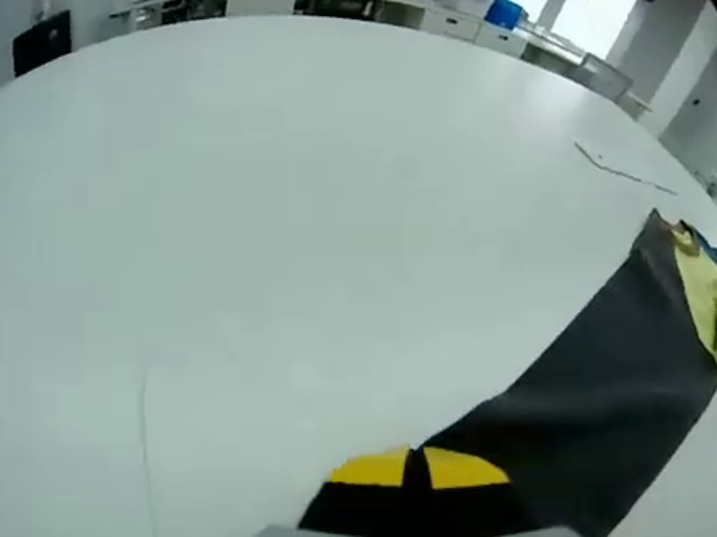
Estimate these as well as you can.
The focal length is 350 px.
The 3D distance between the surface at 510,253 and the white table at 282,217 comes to 14 centimeters.
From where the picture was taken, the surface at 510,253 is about 20 centimeters away.
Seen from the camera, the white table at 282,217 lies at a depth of 19 centimeters.
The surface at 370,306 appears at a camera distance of 16 centimeters.
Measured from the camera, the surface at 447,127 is 31 centimeters away.
